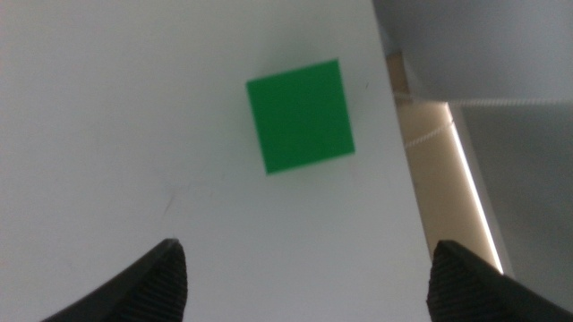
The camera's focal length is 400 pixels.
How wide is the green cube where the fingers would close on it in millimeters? roughly 47 mm
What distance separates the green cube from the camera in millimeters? roughly 204 mm
